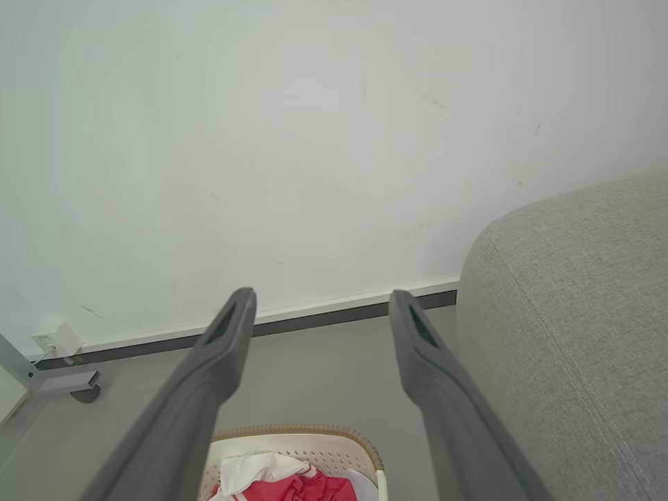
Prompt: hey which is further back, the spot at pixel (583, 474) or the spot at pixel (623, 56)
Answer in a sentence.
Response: As for the spot at pixel (583, 474) and the spot at pixel (623, 56), the farther away is the spot at pixel (623, 56).

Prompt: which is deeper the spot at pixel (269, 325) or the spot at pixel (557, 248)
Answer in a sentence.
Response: Of the spot at pixel (269, 325) and the spot at pixel (557, 248), the more distant from the viewpoint is the spot at pixel (269, 325).

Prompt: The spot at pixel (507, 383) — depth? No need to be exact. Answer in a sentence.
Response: From the lens, the spot at pixel (507, 383) is about 292 millimeters away.

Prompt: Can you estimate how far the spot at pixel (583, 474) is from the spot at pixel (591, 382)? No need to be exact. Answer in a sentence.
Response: A string stretched from the spot at pixel (591, 382) to the spot at pixel (583, 474) would measure 59 millimeters.

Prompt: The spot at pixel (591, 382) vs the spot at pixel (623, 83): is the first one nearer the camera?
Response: Yes.

